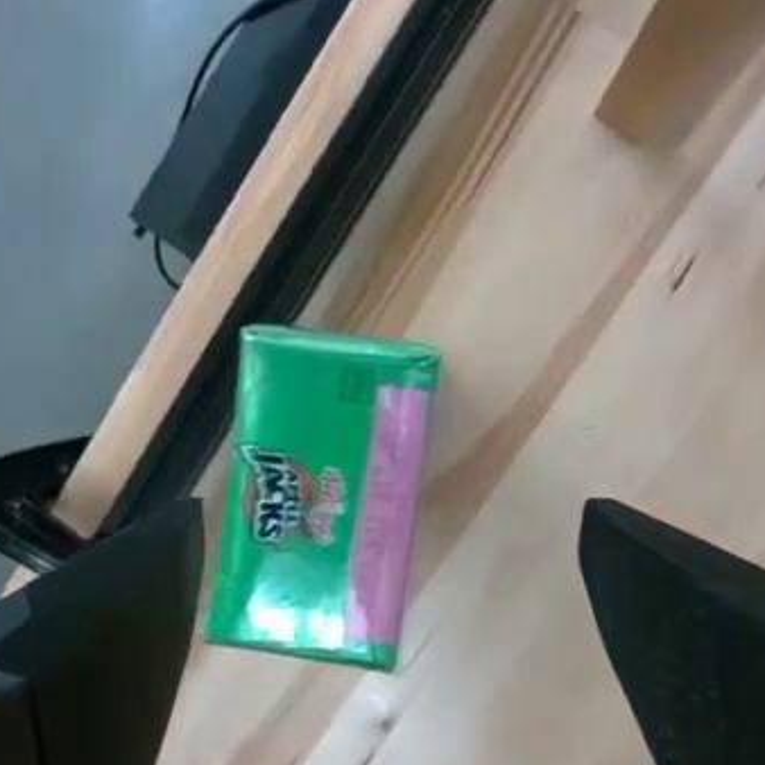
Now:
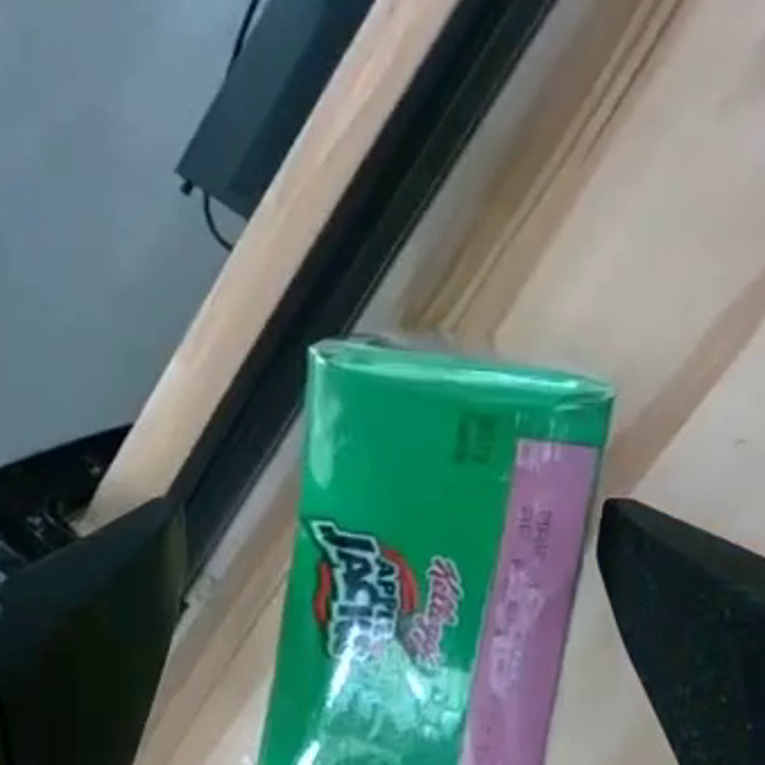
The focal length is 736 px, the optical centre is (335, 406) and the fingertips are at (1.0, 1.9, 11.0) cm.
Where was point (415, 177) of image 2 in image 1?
[328, 225]
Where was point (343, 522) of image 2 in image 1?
[263, 445]
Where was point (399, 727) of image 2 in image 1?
[303, 591]
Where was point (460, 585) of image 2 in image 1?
[342, 486]
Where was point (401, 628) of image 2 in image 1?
[303, 517]
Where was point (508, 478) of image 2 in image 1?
[372, 412]
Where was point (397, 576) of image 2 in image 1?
[300, 480]
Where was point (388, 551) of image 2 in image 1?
[294, 464]
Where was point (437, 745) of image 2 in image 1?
[330, 603]
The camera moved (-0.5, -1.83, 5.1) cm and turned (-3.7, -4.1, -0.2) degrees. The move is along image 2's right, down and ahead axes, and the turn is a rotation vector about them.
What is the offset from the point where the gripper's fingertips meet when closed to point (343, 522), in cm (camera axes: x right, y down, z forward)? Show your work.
In image 1: (263, 445)
Lens distortion: small
Corrected for the turn = (263, 445) rotated by (3.7, 4.1, 0.2) degrees = (316, 397)
Disparity in y = 397 − 522 = -125 px
Pixels from centre = 397 − 406 = -9 px
Depth = (focal length × move down − pixels from centre × move ahead) / disparity = (736 × (-1.83) − (-9) × 5.1) / (-125) = (-1346.88 − (-45.9)) / (-125) = -1300.98 / (-125) = 10.4 cm
Right of the camera = (x − centre x) × depth / focal length = (343 − 335) × 10.4 / 736 = 0.1 cm
Down from the camera = (y − centre y) × depth / focal length = (522 − 406) × 10.4 / 736 = 1.6 cm
Offset = (right, down, depth) − fingertips = (0.1, 1.6, 10.4) − (1.0, 1.9, 11.0) = (-0.9, -0.3, -0.6) cm
Is that point where the fingertips would close? yes
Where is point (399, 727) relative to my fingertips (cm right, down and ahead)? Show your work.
In image 1: (303, 591)
Lens distortion: small
Corrected for the turn = (303, 591) rotated by (3.7, 4.1, 0.2) degrees = (355, 541)
Disparity in y = 541 − 727 = -186 px
Pixels from centre = 541 − 406 = 135 px
Depth = (focal length × move down − pixels from centre × move ahead) / disparity = (736 × (-1.83) − 135 × 5.1) / (-186) = (-1346.88 − 688.5) / (-186) = -2035.38 / (-186) = 10.9 cm
Right of the camera = (x − centre x) × depth / focal length = (399 − 335) × 10.9 / 736 = 0.9 cm
Down from the camera = (y − centre y) × depth / focal length = (727 − 406) × 10.9 / 736 = 4.8 cm
Offset = (right, down, depth) − fingertips = (0.9, 4.8, 10.9) − (1.0, 1.9, 11.0) = (-0.1, 2.9, -0.1) cm
Is that point where the fingertips would close? no
